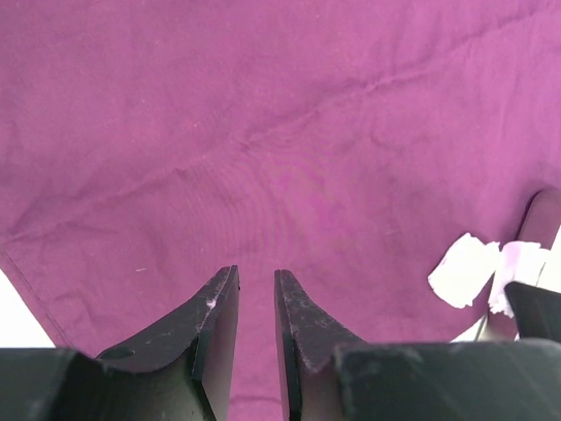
How far away does pixel (312, 175) sit from the point where this was shot? I need it in centimeters. Digits only.

34.8

Tell me: pixel (266, 288) or pixel (532, 37), which is nearer the camera?

pixel (266, 288)

Need depth of pixel (162, 166) from the camera. I need it in centimeters. Digits only.

29.5

Need to know the nearer one: pixel (450, 309) or pixel (392, 141).

pixel (392, 141)

Give me the range from the camera to pixel (71, 46). I need it in centimeters. Digits only.

25.9

